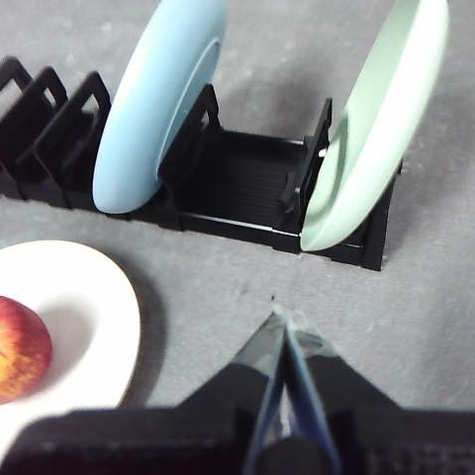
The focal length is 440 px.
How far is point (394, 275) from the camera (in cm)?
35.9
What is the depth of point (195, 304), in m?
0.365
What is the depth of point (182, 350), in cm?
34.5
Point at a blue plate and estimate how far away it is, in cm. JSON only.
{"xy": [175, 56], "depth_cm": 27.1}
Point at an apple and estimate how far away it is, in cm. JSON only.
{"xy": [6, 348], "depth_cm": 29.0}
